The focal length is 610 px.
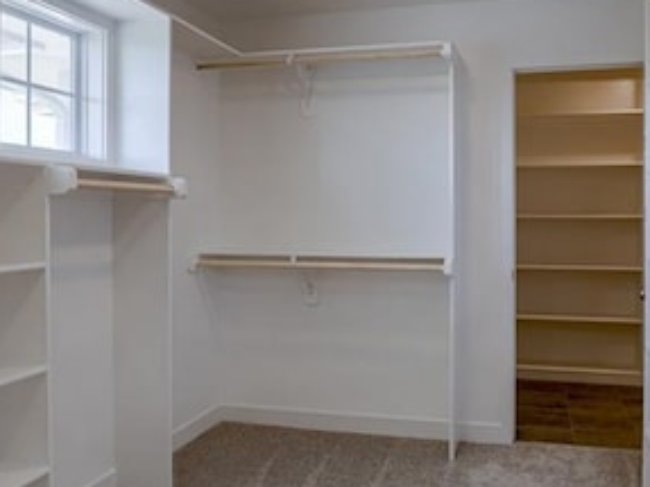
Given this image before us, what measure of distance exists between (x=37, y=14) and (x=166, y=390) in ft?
5.49

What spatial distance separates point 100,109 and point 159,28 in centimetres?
48

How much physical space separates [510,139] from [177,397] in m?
2.33

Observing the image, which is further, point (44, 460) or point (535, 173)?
point (535, 173)

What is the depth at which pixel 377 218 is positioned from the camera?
3.54m

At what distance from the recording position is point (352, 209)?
3592 millimetres

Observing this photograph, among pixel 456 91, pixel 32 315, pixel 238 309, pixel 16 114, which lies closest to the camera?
pixel 32 315

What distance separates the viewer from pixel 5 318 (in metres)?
2.19

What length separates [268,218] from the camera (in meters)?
3.75

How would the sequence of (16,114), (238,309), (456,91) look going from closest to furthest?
(16,114), (456,91), (238,309)

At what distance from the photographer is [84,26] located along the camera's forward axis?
2.77 metres

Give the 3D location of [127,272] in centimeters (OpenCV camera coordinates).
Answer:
(-86, 12, 287)

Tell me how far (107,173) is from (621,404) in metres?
3.56

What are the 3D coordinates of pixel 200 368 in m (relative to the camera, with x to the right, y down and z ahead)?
(-0.70, 0.71, 3.70)

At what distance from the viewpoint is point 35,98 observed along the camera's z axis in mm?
2630

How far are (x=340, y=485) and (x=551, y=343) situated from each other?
250 centimetres

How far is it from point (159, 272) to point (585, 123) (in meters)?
3.42

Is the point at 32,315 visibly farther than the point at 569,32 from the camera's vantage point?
No

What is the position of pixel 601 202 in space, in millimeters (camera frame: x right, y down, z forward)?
(2166, -320, 4561)

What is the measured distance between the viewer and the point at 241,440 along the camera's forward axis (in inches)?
141

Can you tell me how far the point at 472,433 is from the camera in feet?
11.4

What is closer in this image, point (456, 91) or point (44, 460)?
point (44, 460)

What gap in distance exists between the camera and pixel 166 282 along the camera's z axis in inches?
111
